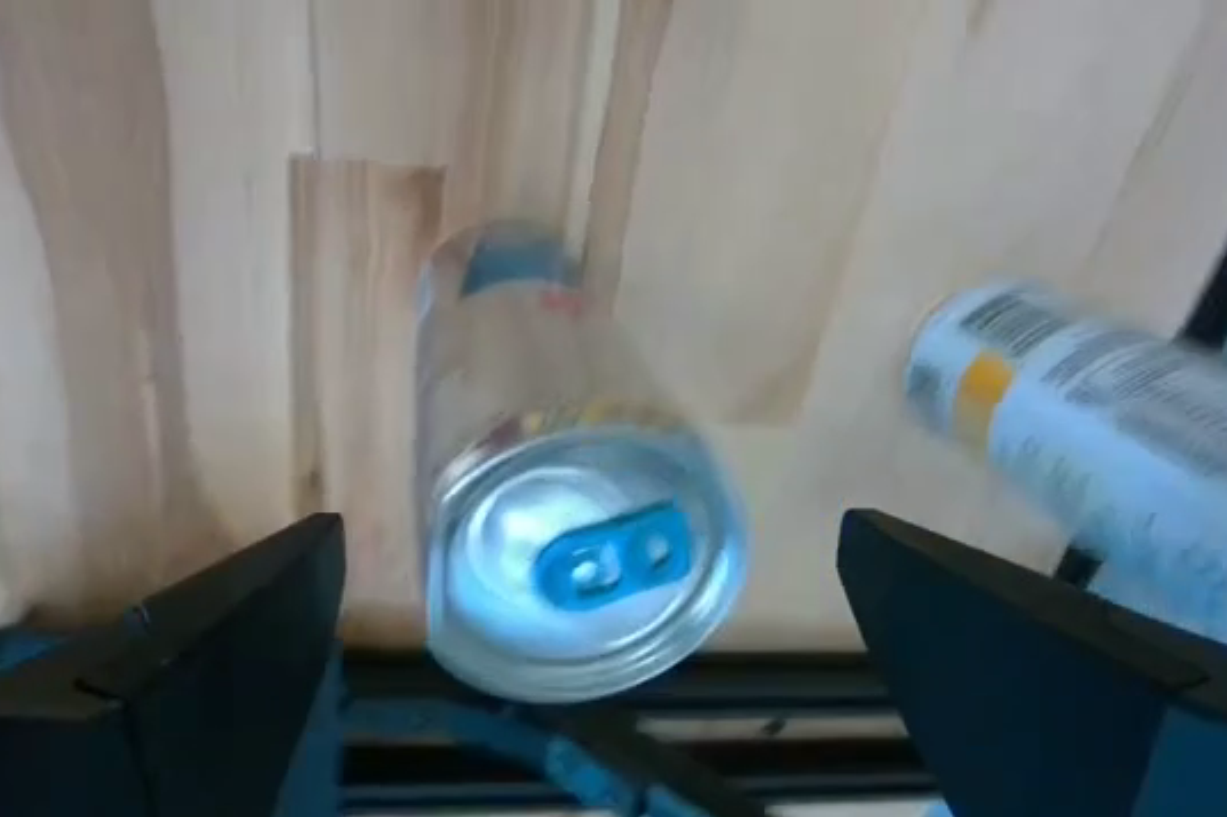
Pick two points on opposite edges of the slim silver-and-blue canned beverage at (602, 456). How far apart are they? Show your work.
Physical size ≈ 4.5 cm
Edges: (418, 470), (708, 449)
Size in the image = √((708 − 418)² + (470 − 449)²) = 291 px
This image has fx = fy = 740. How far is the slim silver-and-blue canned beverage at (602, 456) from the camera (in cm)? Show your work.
Distance from the camera = focal length × physical size / size in the image = 740 × 4.5 / 291 = 11.4 cm
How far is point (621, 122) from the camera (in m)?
0.215
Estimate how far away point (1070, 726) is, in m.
0.067
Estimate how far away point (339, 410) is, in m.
0.242
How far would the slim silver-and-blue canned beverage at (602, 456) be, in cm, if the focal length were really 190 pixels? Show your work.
Distance from the camera = focal length × physical size / size in the image = 190 × 4.5 / 291 = 2.9 cm
